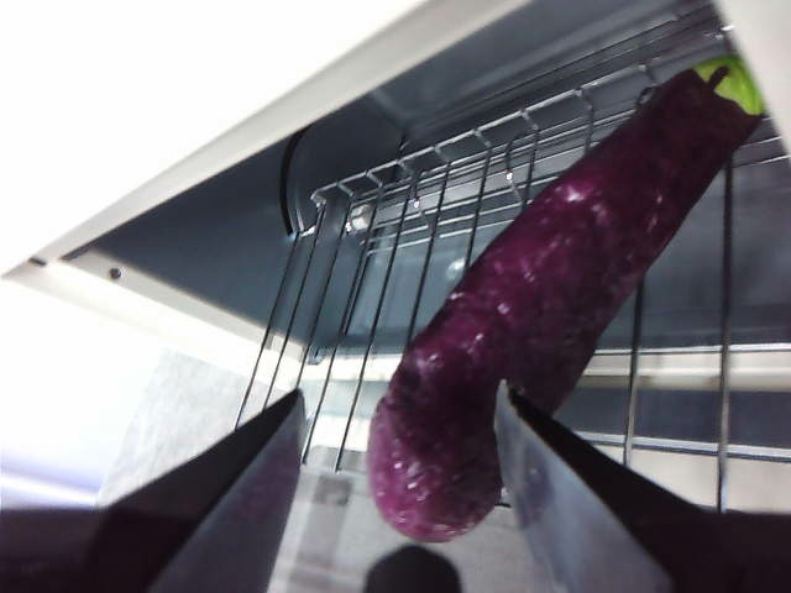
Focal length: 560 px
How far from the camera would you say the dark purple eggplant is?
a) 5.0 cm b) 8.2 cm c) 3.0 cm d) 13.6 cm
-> d)
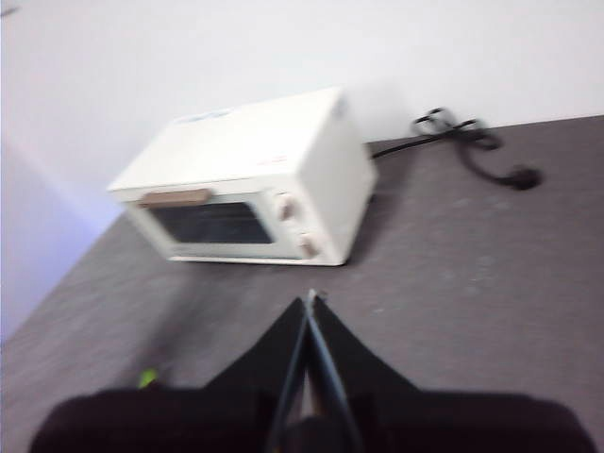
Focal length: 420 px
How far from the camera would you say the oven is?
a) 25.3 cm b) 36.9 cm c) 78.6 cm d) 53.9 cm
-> d)
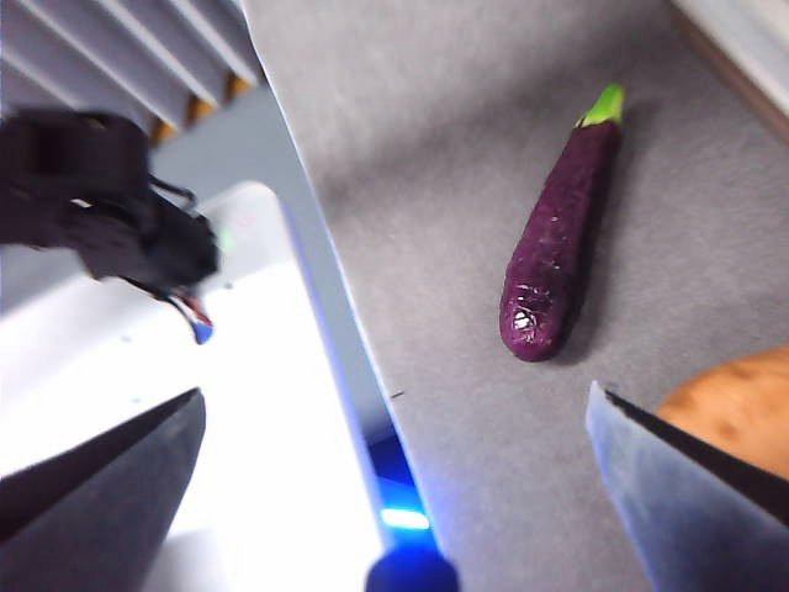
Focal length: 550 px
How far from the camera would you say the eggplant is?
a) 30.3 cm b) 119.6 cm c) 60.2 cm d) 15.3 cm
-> a)
